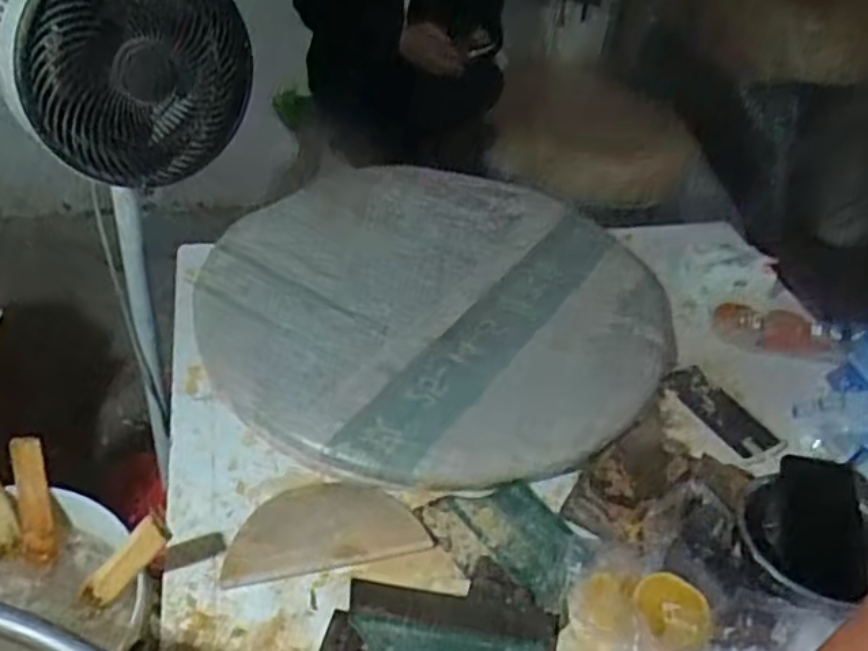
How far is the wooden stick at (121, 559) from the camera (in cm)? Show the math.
Edges: (164, 522), (91, 601)
Physical size across the view ≈ 10.3 cm
Size in pixels = √((164 − 91)² + (601 − 522)²) = 108 px
Focal length ≈ 780 px
Depth = focal length × physical size ÷ size in pixels = 780 × 10.3 ÷ 108 = 74.4 cm
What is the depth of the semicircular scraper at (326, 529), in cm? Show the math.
Edges: (218, 579), (433, 540)
Physical size across the view ≈ 23.1 cm
Size in pixels = √((433 − 218)² + (579 − 540)²) = 219 px
Depth = focal length × physical size ÷ size in pixels = 780 × 23.1 ÷ 219 = 82.3 cm
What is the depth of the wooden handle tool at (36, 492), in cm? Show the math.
Edges: (24, 436), (42, 562)
Physical size across the view ≈ 13.1 cm
Size in pixels = √((42 − 24)² + (562 − 436)²) = 127 px
Depth = focal length × physical size ÷ size in pixels = 780 × 13.1 ÷ 127 = 80.5 cm
